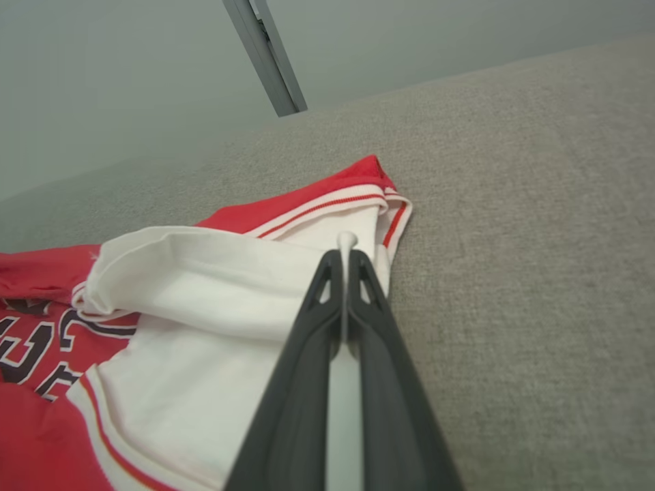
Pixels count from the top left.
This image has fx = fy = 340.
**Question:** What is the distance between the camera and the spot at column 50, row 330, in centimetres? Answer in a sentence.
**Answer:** The depth of the spot at column 50, row 330 is 18.7 cm.

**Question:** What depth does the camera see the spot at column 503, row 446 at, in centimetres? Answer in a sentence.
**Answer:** From the viewpoint of this photo, the spot at column 503, row 446 is 9.8 cm away.

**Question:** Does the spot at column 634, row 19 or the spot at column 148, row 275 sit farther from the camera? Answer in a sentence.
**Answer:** Given the spot at column 634, row 19 and the spot at column 148, row 275, the farther one from the lens is the spot at column 634, row 19.

